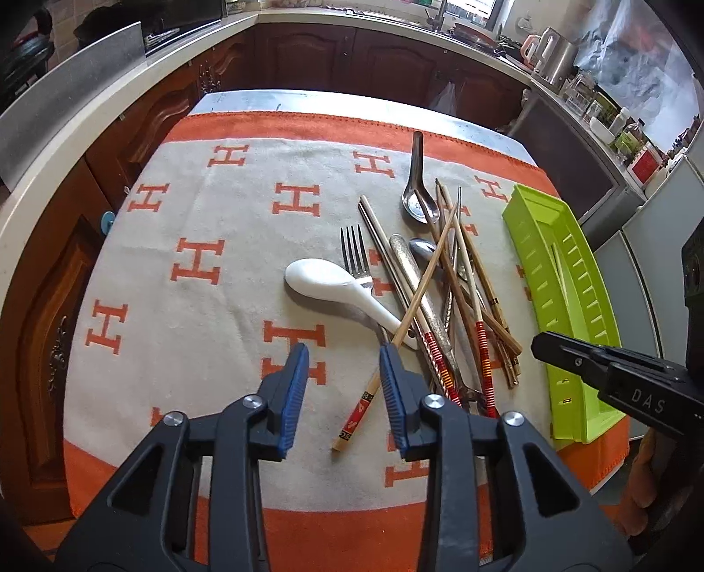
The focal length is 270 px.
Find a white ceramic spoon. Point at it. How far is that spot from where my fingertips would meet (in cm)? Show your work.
Where the fingertips would meet: at (344, 347), depth ~ 13.1 cm
White ceramic spoon: at (316, 279), depth ~ 19.9 cm
Ahead = object depth - fingertip depth = 19.9 - 13.1 = 6.8 cm
Right of the fingertips ~ -2.1 cm
Down from the fingertips ~ -3.3 cm
Straight-line distance = sqrt(ahead**2 + right**2 + down**2) = sqrt(6.8**2 + (-2.1)**2 + (-3.3)**2) = 7.8 cm
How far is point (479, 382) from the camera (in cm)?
19.5
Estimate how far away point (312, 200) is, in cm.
26.0
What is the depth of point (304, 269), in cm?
20.4
